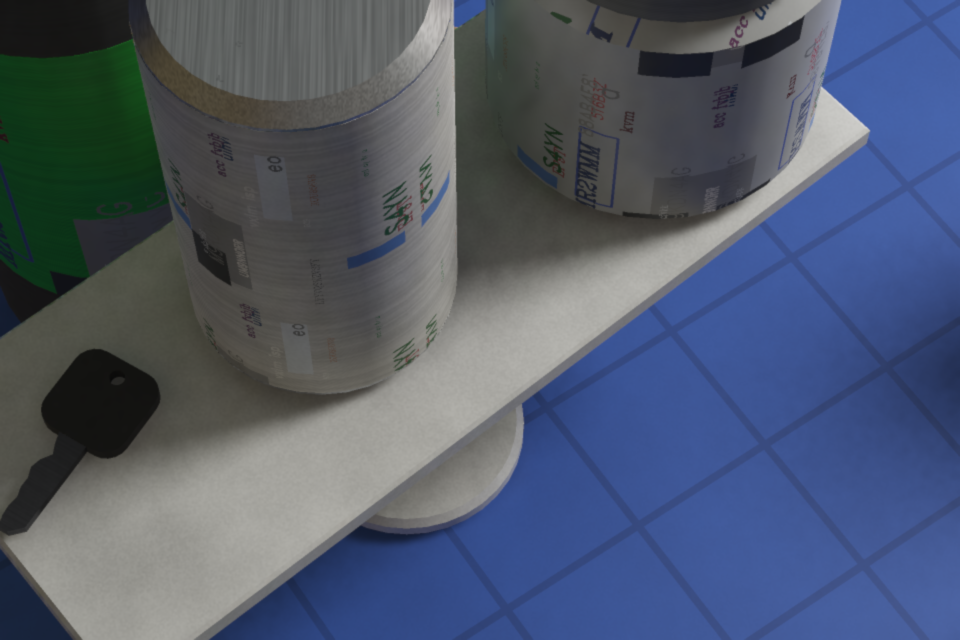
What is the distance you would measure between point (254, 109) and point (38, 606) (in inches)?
9.06

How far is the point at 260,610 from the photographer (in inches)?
24.46

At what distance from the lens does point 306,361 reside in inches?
20.77

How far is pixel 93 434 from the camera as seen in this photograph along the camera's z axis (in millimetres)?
538

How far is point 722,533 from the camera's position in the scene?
63.3 centimetres

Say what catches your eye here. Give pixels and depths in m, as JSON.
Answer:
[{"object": "key", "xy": [84, 427], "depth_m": 0.538}]

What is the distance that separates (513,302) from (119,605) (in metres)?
0.12

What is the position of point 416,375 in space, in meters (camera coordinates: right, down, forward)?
(-0.015, 0.014, 0.549)

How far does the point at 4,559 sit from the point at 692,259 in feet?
0.70

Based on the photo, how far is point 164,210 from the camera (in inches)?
23.19

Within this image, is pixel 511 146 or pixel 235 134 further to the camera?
pixel 511 146

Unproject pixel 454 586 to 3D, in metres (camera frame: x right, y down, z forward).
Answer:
(-0.007, 0.074, 0.625)

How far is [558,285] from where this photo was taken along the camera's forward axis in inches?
22.11

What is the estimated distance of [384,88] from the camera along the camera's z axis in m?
0.45

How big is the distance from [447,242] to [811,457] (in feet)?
0.56

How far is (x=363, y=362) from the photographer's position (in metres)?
0.53

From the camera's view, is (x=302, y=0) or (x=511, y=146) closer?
(x=302, y=0)

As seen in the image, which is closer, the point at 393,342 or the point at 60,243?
the point at 393,342
